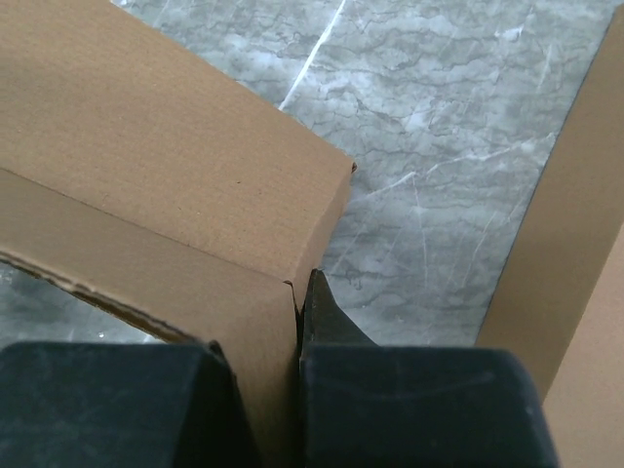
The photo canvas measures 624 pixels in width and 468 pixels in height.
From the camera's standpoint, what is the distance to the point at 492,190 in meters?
0.229

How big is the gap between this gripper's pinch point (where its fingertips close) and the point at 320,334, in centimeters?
6.6

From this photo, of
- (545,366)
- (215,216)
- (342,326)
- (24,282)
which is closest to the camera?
(342,326)

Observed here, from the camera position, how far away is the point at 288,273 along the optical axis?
140 mm

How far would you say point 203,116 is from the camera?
160mm

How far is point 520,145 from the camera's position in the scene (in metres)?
0.228

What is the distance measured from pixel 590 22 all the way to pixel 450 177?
0.125m

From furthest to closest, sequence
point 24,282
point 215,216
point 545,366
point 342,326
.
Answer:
point 24,282
point 545,366
point 215,216
point 342,326

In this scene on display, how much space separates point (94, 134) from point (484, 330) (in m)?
0.227

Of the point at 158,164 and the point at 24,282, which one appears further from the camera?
the point at 24,282

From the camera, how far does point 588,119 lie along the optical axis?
0.696 feet

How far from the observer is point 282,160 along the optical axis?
6.44 inches

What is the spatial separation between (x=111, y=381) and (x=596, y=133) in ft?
0.811

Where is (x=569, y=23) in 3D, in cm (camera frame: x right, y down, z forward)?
(14.9, -12.3, 22.5)

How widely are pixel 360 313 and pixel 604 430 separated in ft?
0.422

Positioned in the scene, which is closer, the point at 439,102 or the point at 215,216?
the point at 215,216

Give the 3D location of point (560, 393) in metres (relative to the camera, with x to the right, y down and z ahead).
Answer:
(0.111, 0.075, 0.175)

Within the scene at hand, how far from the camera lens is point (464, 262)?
231 mm

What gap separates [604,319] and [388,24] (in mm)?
186

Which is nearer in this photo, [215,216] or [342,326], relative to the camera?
[342,326]

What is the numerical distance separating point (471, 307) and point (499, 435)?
0.221m

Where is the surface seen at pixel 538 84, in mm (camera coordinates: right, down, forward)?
(131, -88, 226)

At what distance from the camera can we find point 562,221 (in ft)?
0.665

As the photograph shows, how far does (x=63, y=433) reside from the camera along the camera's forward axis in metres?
0.030

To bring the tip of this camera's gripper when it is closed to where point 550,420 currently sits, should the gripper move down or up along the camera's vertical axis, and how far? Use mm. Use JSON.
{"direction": "down", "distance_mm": 69}

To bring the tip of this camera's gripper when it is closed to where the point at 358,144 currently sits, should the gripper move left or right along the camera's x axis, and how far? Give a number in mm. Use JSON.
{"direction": "right", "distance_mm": 28}

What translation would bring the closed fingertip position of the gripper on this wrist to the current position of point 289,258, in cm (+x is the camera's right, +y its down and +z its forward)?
(-0.6, -0.8, -0.5)
